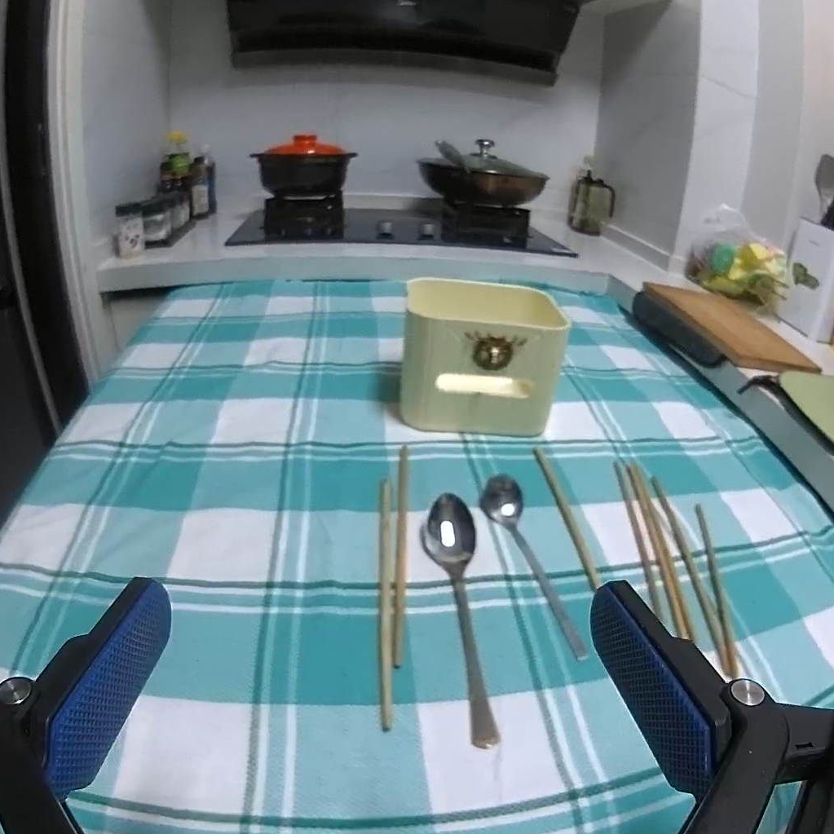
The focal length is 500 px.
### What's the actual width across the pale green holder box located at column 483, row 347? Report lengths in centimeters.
approximately 15.7cm

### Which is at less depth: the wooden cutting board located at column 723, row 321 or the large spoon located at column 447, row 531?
the large spoon

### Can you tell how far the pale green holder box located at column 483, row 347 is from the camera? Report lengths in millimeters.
approximately 458mm

